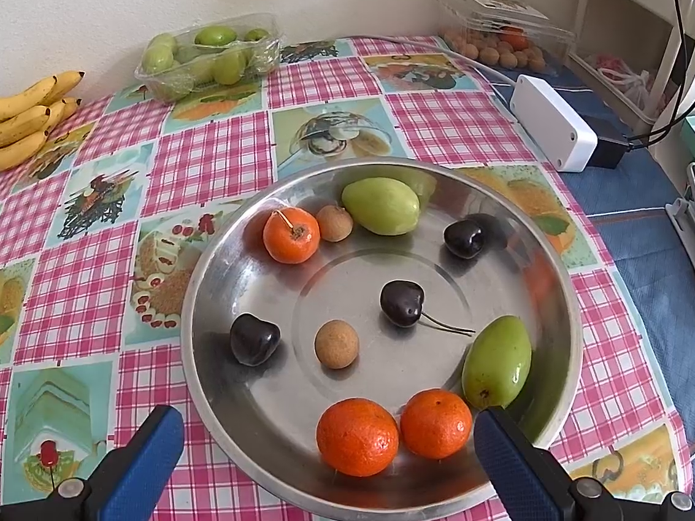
Q: How broad is the tangerine near column 357, row 433?
1: 3.8 cm
2: 28.2 cm
3: 7.4 cm
4: 14.5 cm
A: 1
Q: How far is the tangerine near column 357, row 433 from the silver metal bowl near column 261, row 413?
1: 6.5 cm
2: 13.0 cm
A: 1
Q: Which is at a greater distance from the camera, the silver metal bowl near column 261, row 413 or the tangerine near column 357, row 433?
1: the tangerine
2: the silver metal bowl
A: 2
